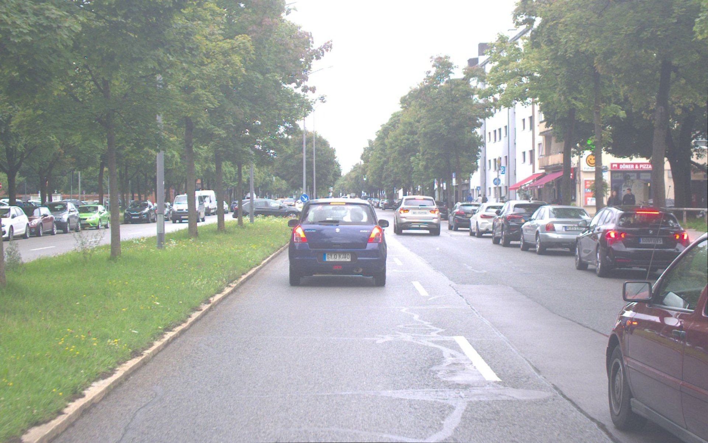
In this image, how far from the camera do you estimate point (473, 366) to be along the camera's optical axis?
11542 mm

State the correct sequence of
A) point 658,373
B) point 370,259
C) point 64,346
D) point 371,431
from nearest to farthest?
1. point 658,373
2. point 371,431
3. point 64,346
4. point 370,259

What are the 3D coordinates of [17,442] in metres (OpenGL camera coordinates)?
(-1.89, -1.27, -7.16)

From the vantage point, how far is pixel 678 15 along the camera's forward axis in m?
25.4

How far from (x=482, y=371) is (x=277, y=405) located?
258 centimetres

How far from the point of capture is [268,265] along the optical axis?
25.7 meters

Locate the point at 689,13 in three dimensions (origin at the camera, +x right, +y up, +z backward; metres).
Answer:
(6.40, 3.82, -23.96)

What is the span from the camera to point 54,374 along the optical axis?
29.5 feet

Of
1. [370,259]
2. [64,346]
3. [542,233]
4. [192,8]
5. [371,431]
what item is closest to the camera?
[371,431]

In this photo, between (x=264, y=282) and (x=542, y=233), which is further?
(x=542, y=233)

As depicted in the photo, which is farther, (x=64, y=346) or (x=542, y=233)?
(x=542, y=233)

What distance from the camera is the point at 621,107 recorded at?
47.5 m

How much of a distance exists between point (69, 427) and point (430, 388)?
10.9 ft

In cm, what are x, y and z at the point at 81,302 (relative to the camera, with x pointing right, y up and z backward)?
(-319, -100, -1493)

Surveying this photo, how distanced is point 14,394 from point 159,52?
28.2ft

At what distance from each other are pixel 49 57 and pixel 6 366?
6567 millimetres

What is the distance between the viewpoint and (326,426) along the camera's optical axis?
8416 millimetres

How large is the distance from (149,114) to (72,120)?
169 cm

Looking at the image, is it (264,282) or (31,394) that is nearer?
(31,394)

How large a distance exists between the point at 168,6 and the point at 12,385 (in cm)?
902

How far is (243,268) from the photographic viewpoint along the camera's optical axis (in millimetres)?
21683

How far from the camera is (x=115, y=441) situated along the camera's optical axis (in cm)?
780

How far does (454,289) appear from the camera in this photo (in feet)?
68.3
